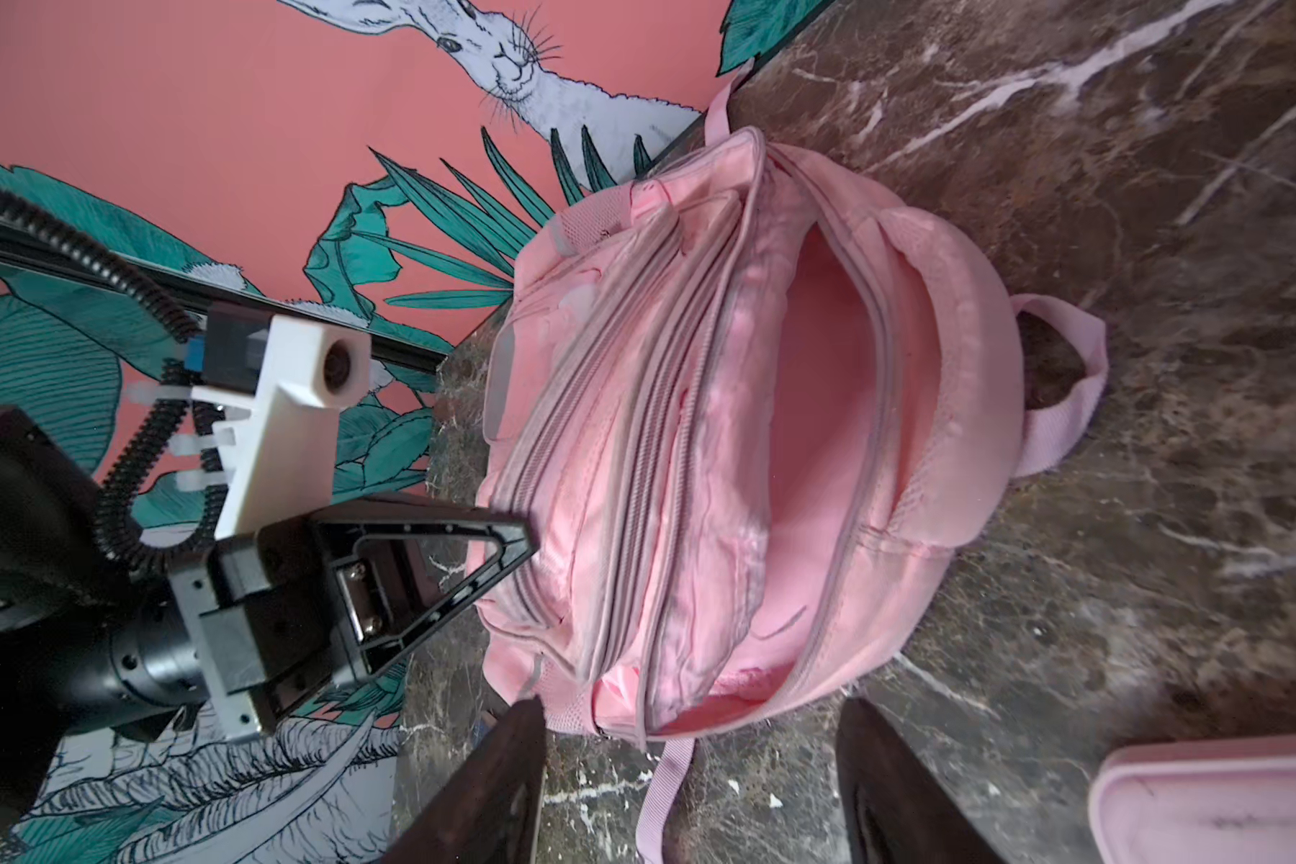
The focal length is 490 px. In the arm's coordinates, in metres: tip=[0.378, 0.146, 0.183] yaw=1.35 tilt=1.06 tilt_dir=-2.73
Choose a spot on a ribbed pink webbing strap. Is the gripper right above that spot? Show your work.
Ribbed pink webbing strap: pixel (1053, 427)
Where the gripper would land: (967, 664)
Gap right in the image ≈ 0.050 m
Gap up in the image ≈ 0.081 m
Image right, in the arm's axes = (cos(yaw), sin(yaw)) = (cos(1.35), sin(1.35)) = (0.219, 0.976)
Image up, in the arm's axes = (-sin(yaw), cos(yaw)) = (-0.976, 0.219)
Move = gap right · image right + gap up · image up = 0.050 · (0.219, 0.976) + 0.081 · (-0.976, 0.219) = (-0.068, 0.067) m
Goal = tip + move = (0.378, 0.146) + (-0.068, 0.067) = (0.310, 0.213) m
Distance to move = √((-0.068)² + 0.067²) = 0.095 m
Lined up (within 0.02 m)? 0.095 ≥ 0.02, so no
